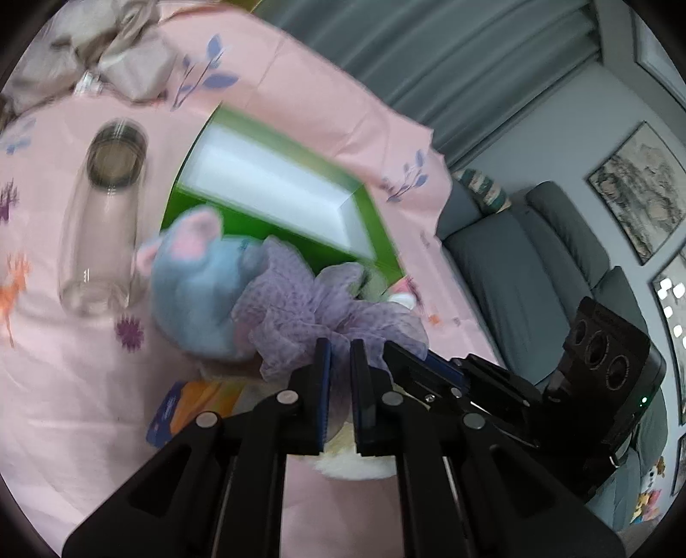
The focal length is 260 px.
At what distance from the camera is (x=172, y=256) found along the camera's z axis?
0.129 metres

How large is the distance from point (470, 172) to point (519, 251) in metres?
0.480

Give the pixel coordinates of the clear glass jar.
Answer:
(102, 214)

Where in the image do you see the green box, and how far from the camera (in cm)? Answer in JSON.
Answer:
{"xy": [274, 189], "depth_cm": 36.0}

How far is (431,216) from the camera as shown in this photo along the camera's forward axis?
86.0 cm

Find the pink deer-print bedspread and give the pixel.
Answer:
(64,386)

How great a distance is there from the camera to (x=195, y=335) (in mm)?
145

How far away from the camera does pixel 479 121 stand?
1173 mm

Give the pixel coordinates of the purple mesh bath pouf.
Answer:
[299, 309]

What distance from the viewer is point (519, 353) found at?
2.563 ft

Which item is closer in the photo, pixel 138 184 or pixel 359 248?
pixel 138 184

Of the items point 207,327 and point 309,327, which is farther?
point 207,327

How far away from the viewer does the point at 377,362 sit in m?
0.130

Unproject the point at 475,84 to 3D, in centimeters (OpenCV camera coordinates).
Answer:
(67.4, -100.7, 94.6)

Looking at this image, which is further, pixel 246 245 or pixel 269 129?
pixel 269 129

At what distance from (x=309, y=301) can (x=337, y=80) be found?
1.833 feet

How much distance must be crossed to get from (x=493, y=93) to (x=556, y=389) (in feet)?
5.143

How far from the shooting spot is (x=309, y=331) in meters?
0.122

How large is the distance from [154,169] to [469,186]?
124.8 cm

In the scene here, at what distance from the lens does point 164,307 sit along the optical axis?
140 millimetres

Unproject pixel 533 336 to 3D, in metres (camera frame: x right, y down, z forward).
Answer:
(0.707, 0.207, 0.785)
